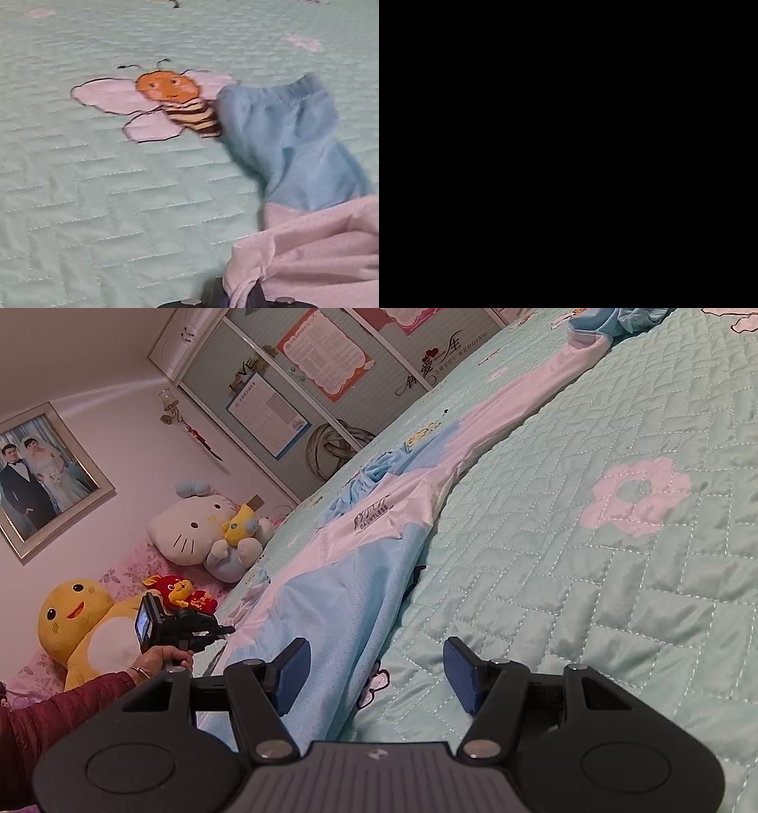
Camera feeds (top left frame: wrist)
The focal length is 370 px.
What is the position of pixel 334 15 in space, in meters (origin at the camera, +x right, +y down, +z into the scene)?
(0.259, -0.264, 0.609)

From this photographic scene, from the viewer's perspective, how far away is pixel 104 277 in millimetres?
154

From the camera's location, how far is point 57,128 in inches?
9.25

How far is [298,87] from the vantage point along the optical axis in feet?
0.914

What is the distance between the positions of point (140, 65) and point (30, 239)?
0.652 feet

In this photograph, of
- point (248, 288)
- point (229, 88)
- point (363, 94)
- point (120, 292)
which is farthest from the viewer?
point (363, 94)

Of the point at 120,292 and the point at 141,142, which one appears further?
the point at 141,142

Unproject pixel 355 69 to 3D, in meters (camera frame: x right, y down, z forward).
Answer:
(0.195, -0.106, 0.400)

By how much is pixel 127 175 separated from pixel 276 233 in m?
0.096

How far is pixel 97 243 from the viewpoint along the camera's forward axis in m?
0.168

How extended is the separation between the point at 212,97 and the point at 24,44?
0.690 ft

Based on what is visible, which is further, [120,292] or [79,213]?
[79,213]

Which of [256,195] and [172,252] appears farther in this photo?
[256,195]

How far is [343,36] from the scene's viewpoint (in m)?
0.508

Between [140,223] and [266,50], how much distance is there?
0.283m

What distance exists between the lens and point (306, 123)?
0.250 meters

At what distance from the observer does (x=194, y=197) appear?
0.656 feet

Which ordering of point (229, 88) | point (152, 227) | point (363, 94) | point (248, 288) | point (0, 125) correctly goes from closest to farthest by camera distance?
point (248, 288)
point (152, 227)
point (0, 125)
point (229, 88)
point (363, 94)

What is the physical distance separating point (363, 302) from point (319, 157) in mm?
115

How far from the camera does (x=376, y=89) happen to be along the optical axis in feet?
1.206

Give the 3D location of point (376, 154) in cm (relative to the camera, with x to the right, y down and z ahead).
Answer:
(14.6, -0.3, 26.0)

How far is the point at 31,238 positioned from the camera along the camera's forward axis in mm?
165

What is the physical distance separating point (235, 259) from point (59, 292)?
0.256 ft
